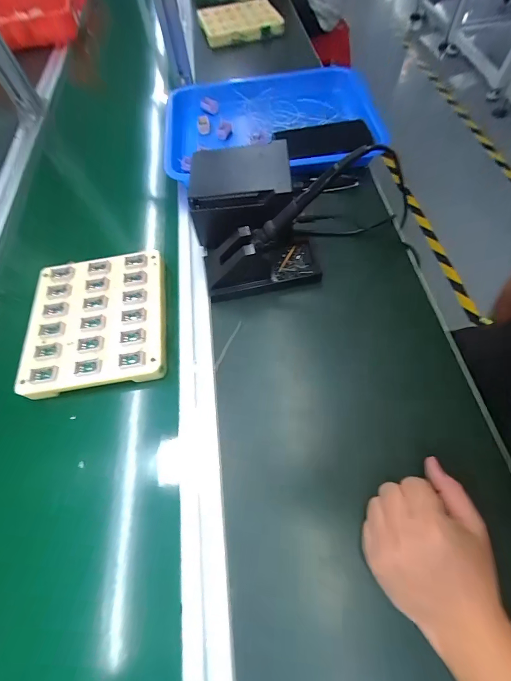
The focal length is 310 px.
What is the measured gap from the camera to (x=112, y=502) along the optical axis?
81.3 cm

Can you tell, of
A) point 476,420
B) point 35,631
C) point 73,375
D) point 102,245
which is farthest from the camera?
point 102,245

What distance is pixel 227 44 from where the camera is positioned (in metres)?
0.703

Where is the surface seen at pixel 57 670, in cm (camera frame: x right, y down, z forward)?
(-40.1, 66.9, 62.2)

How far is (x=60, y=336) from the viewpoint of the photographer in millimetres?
400

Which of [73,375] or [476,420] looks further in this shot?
[476,420]

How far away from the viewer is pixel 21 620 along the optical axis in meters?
0.623

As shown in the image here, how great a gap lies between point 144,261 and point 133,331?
114mm

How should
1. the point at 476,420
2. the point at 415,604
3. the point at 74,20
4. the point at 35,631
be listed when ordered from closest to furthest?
the point at 415,604 < the point at 476,420 < the point at 35,631 < the point at 74,20

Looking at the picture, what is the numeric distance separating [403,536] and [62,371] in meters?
0.397

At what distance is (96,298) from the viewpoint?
42.5 centimetres

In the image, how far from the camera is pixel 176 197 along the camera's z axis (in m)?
0.510

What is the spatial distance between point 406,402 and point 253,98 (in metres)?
0.631

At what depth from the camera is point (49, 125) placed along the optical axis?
2.312ft

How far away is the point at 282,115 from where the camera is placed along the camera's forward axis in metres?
0.578

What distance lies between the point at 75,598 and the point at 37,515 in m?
0.203

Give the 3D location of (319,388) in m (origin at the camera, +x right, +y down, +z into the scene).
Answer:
(0.101, 0.076, 0.481)

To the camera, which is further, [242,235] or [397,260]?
[397,260]

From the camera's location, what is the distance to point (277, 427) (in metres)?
0.497

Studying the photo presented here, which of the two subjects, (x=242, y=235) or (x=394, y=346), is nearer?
(x=242, y=235)

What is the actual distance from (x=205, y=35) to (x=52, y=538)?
47.90 inches

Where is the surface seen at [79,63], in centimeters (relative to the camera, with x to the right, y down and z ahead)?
(-53.6, -84.2, 93.2)

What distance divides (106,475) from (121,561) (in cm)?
20.9
